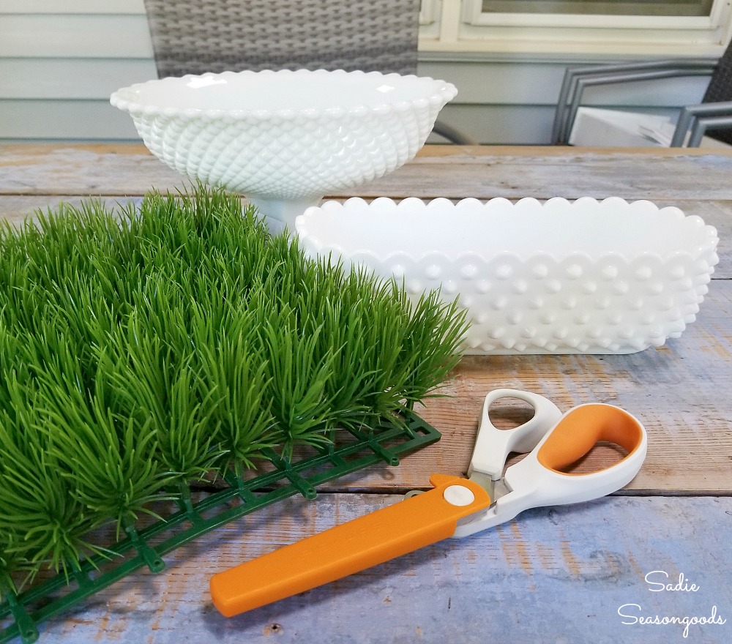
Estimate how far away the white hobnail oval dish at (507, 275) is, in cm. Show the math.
Edges: (305, 251), (717, 251)
True span parallel to the image plane ≈ 27.3 cm
Apparent span = 717 - 305 = 412 px
Focal length ≈ 600 px
Distance = focal length × true span / apparent span = 600 × 27.3 / 412 = 39.8 cm
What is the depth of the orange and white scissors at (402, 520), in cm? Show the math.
Edges: (209, 581), (647, 440)
True span parallel to the image plane ≈ 22.0 cm
Apparent span = √((647 - 209)² + (581 - 440)²) = 460 px
Distance = focal length × true span / apparent span = 600 × 22.0 / 460 = 28.7 cm
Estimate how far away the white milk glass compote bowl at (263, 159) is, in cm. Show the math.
Edges: (110, 98), (452, 98)
True span parallel to the image plane ≈ 27.0 cm
Apparent span = 452 - 110 = 342 px
Distance = focal length × true span / apparent span = 600 × 27.0 / 342 = 47.4 cm
